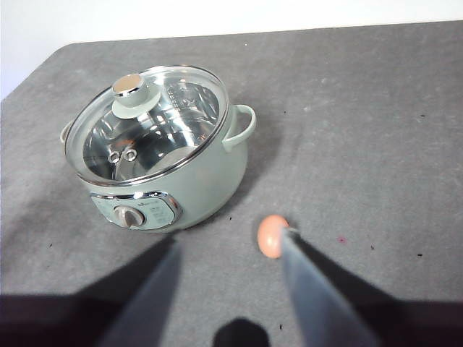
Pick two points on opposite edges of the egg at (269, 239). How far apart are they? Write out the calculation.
True size: about 5.4 cm
Edges: (265, 255), (277, 214)
Size in the image = sqrt((277 - 265)^2 + (255 - 214)^2) = 43 px
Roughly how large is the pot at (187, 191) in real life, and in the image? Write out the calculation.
True size: about 22.3 cm
Edges: (93, 202), (228, 98)
Size in the image = sqrt((228 - 93)^2 + (202 - 98)^2) = 170 px
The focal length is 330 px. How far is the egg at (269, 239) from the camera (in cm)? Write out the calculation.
Depth = focal length * true size / size in the image = 330 * 5.4 / 43 = 41.4 cm
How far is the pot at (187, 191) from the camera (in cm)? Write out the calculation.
Depth = focal length * true size / size in the image = 330 * 22.3 / 170 = 43.3 cm
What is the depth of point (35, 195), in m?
0.61
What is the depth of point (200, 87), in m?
0.49
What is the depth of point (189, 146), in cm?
55.4
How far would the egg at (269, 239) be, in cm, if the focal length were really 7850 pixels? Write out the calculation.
Depth = focal length * true size / size in the image = 7850 * 5.4 / 43 = 985.8 cm
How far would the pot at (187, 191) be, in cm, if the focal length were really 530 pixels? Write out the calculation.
Depth = focal length * true size / size in the image = 530 * 22.3 / 170 = 69.5 cm
